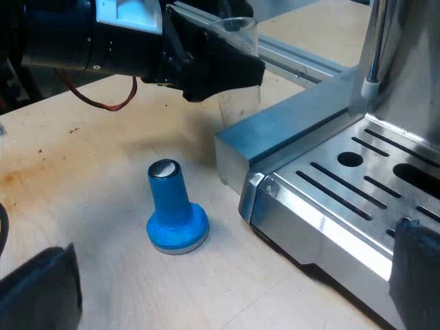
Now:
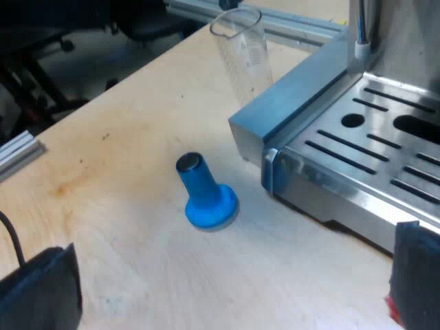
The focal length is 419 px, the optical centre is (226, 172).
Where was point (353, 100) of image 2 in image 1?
[351, 138]
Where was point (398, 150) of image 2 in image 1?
[397, 199]
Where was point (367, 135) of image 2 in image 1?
[364, 177]
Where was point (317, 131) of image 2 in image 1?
[309, 163]
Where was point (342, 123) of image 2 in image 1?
[338, 160]
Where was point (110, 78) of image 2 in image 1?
hidden
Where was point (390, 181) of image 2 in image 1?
[386, 231]
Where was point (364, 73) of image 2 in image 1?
[366, 114]
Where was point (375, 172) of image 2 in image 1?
[370, 218]
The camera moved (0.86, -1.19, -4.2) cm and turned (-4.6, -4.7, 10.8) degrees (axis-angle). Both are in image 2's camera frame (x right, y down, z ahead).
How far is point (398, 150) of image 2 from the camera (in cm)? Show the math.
In image 1: (397, 199)
Lens distortion: small
Corrected for the turn = (397, 199) rotated by (4.6, 4.7, -10.8) degrees = (438, 129)
Shift in x = 438 - 398 = 40 px
Pixels from centre = 438 - 226 = 212 px
Depth = (focal length * move right - pixels from centre * move ahead) / shift = (419 * 0.86 - 212 * (-4.2)) / 40 = (360.34 - (-890.4)) / 40 = 1250.74 / 40 = 31.3 cm
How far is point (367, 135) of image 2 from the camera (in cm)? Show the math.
In image 1: (364, 177)
Lens distortion: small
Corrected for the turn = (364, 177) rotated by (4.6, 4.7, -10.8) degrees = (399, 113)
Shift in x = 399 - 367 = 32 px
Pixels from centre = 399 - 226 = 173 px
Depth = (focal length * move right - pixels from centre * move ahead) / shift = (419 * 0.86 - 173 * (-4.2)) / 32 = (360.34 - (-726.6)) / 32 = 1086.94 / 32 = 34.0 cm
